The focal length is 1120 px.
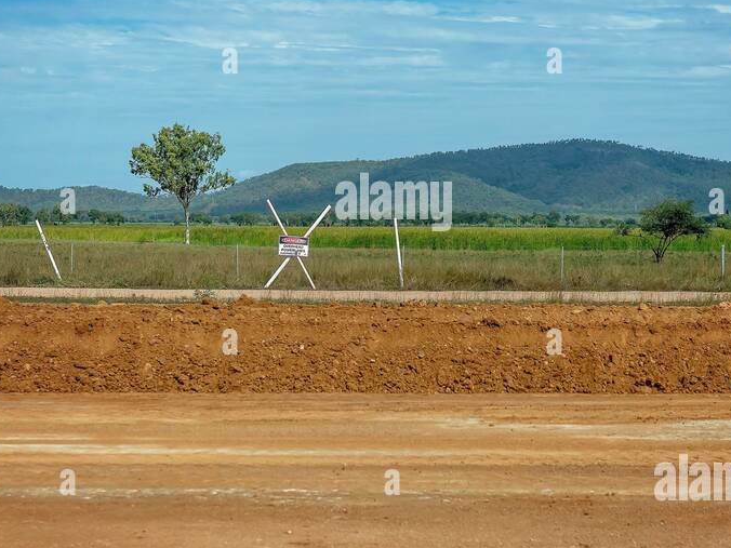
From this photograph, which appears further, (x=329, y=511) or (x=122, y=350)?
(x=122, y=350)

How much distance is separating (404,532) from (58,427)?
6133mm

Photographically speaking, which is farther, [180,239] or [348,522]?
[180,239]

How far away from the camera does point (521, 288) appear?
1272 inches

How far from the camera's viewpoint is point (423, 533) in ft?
30.0

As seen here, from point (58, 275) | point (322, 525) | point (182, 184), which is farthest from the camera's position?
point (182, 184)

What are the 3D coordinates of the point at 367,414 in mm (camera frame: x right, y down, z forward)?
(24, 1853, 14759)

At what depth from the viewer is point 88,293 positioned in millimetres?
30433

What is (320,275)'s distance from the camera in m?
33.6

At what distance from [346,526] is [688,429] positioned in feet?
19.4

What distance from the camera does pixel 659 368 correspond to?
57.0 feet

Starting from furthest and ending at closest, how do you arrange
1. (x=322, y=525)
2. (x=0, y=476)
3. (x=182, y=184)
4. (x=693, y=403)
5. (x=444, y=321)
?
(x=182, y=184) → (x=444, y=321) → (x=693, y=403) → (x=0, y=476) → (x=322, y=525)

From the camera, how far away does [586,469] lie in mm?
11399

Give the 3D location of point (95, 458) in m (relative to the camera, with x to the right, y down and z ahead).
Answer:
(-2.85, 1.96, 11.93)

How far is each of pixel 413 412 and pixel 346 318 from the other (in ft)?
18.0

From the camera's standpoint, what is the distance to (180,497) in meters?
10.3

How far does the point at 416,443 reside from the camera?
12.8m

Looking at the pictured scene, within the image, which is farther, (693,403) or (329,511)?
(693,403)

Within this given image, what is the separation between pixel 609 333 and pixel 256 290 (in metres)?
13.9

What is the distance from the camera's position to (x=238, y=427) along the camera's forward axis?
13.8 meters

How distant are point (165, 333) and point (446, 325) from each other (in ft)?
15.5

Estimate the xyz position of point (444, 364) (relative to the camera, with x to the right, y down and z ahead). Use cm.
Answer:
(125, 143, 1758)

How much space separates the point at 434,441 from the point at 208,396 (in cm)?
479
